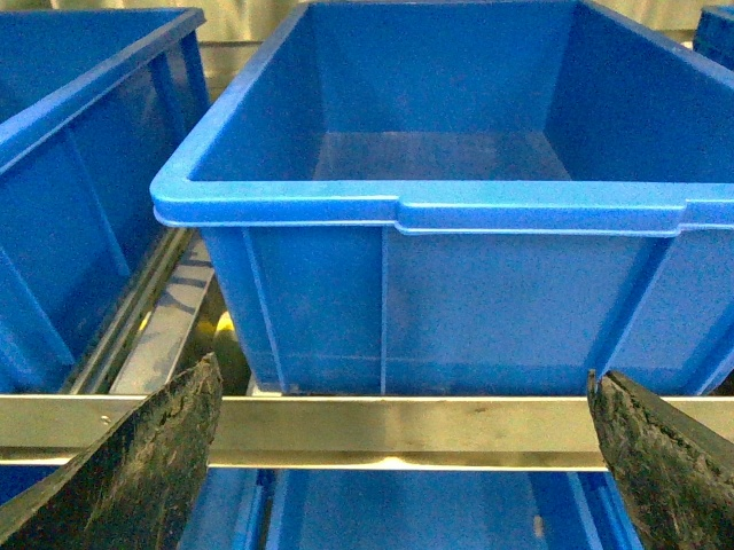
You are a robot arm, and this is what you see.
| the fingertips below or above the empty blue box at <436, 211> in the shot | below |
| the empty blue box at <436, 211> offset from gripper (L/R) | 2.0 cm to the right |
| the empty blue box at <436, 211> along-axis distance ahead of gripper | 10.1 cm |
